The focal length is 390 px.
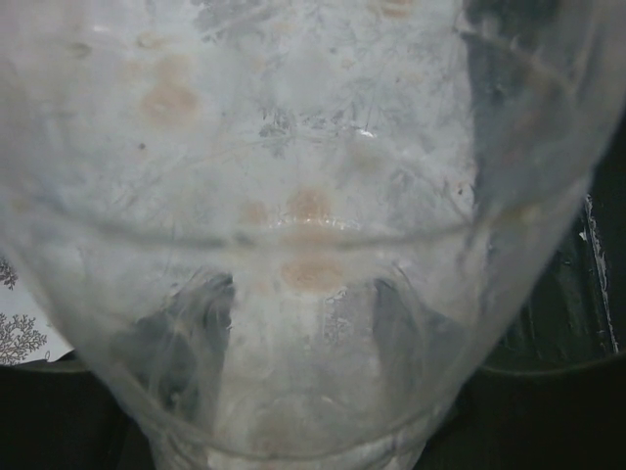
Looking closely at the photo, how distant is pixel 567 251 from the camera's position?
0.245 m

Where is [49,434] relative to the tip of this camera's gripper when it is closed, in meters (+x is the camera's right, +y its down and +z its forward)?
(-0.033, 0.008, -0.099)

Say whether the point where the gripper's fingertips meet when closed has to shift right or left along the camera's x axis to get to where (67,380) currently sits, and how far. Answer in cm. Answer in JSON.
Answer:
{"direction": "left", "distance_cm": 3.1}

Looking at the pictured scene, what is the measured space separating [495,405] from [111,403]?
57 millimetres

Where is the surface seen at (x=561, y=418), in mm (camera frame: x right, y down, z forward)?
(29, 20, 43)

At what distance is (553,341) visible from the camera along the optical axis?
22.3 centimetres

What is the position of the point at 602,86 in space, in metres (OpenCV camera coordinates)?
(0.310, -0.159, 0.396)

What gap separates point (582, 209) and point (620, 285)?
5.4 centimetres

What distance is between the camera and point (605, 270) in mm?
235

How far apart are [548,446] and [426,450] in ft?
0.130

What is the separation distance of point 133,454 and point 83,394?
0.026 m

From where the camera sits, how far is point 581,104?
0.394 meters

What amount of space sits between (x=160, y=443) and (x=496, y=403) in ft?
0.215

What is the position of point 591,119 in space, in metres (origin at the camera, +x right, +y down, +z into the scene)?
(0.293, -0.121, 0.389)

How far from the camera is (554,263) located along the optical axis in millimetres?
242

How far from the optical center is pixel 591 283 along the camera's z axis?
235 millimetres

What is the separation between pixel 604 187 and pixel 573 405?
0.284 metres

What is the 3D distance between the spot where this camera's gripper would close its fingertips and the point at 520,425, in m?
0.103

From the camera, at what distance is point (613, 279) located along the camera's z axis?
233 mm

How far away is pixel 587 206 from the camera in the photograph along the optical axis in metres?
0.254

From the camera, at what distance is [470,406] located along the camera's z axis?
0.191 ft
